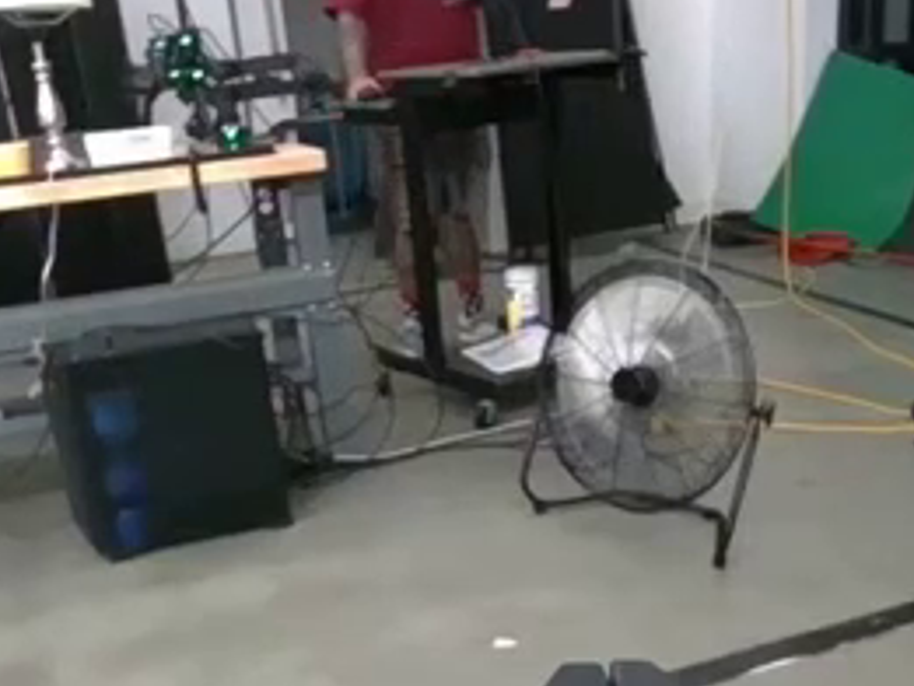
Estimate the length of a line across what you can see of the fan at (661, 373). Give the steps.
Physical size ≈ 50.7 cm
Opposite edges: (623, 504), (693, 269)
Size in pixels = √((693 - 623)² + (504 - 269)²) = 245 px
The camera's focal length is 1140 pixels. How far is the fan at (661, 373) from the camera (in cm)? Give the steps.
Distance from the camera = focal length · physical size / size in pixels = 1140 · 50.7 / 245 = 235.9 cm
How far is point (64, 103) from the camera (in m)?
2.76
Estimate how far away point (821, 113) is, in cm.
458.0
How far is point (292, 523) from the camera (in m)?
2.68
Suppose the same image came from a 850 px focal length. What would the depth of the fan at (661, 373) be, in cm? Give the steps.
Distance from the camera = focal length · physical size / size in pixels = 850 · 50.7 / 245 = 175.9 cm
